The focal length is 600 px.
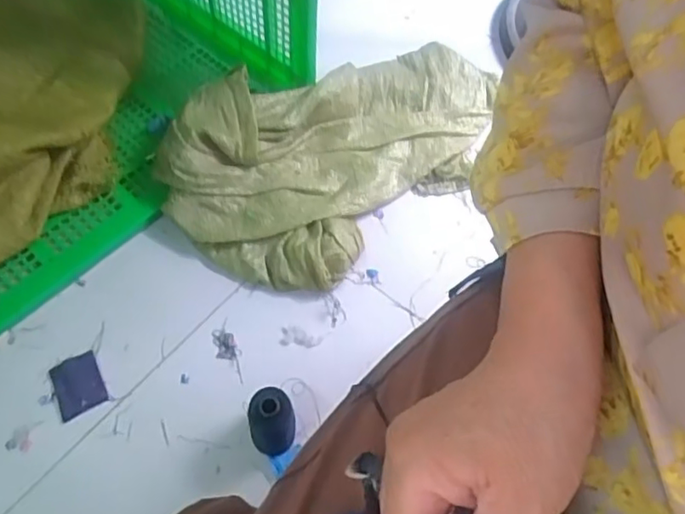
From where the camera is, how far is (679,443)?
0.230m

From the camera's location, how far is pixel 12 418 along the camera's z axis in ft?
2.612

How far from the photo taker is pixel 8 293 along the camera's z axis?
0.859 meters

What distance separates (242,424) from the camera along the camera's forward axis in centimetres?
79.5

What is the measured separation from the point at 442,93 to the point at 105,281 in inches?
26.08

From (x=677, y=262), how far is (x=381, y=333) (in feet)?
2.282

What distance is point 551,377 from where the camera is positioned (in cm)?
24.2

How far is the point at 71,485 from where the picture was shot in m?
0.758

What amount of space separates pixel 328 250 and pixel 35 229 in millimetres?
441

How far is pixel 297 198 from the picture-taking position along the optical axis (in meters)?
0.935

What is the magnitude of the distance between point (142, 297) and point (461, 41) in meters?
0.983

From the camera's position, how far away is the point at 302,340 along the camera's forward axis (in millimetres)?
863

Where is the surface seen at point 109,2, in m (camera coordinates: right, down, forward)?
(-0.442, -0.483, 1.105)

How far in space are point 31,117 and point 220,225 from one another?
12.82 inches

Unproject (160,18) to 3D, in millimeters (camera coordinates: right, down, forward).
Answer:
(-358, -469, 1148)

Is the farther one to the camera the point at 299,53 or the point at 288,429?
the point at 299,53

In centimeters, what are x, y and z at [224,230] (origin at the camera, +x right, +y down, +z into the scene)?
(-18.1, -4.2, 90.9)

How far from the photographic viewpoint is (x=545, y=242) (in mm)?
277

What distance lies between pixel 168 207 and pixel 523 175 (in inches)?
28.12

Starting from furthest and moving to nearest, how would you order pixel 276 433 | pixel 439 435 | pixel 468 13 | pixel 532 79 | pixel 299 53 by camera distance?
pixel 468 13
pixel 299 53
pixel 276 433
pixel 532 79
pixel 439 435

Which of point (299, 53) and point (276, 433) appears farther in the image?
point (299, 53)

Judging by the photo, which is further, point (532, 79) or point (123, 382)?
point (123, 382)

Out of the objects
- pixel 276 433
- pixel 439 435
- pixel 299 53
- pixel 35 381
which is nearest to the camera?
pixel 439 435
